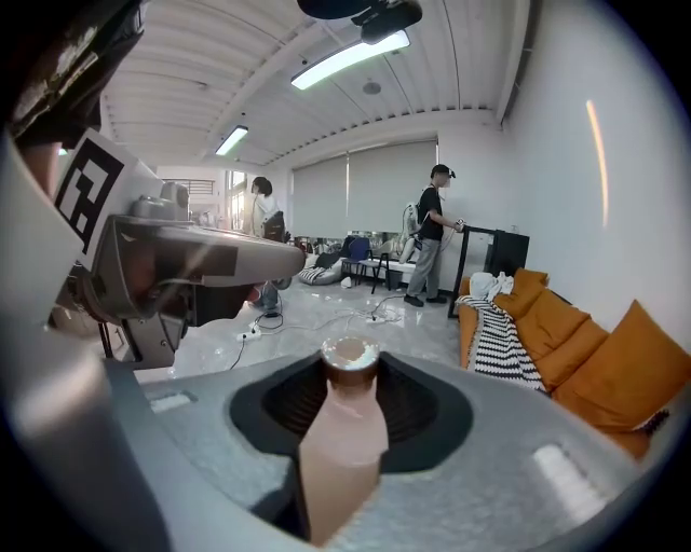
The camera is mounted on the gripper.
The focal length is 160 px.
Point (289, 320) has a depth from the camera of 174 centimeters.
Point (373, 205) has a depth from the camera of 313 centimeters.
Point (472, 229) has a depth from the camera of 146 centimeters.
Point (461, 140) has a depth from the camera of 184 centimeters.
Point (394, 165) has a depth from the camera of 271 centimeters.
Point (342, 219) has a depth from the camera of 357 centimeters.
